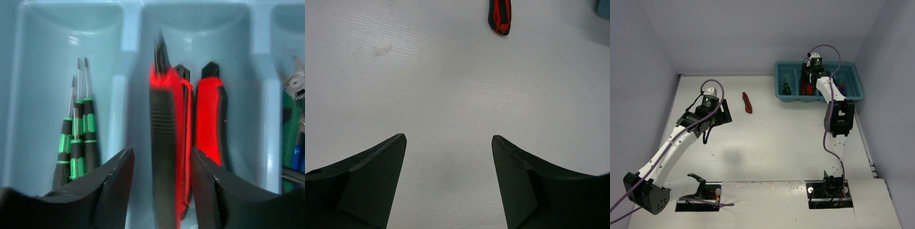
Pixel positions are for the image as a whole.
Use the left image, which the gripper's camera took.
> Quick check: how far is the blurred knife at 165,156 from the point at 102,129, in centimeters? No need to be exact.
Estimated: 12 centimeters.
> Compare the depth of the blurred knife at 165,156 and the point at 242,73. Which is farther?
the point at 242,73
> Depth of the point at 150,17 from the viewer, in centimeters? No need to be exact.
Roughly 22 centimeters.
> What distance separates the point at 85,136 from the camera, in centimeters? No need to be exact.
I'd estimate 25 centimeters.
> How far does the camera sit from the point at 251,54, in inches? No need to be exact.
I'd say 8 inches.
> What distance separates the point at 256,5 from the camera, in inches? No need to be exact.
Maybe 8 inches.
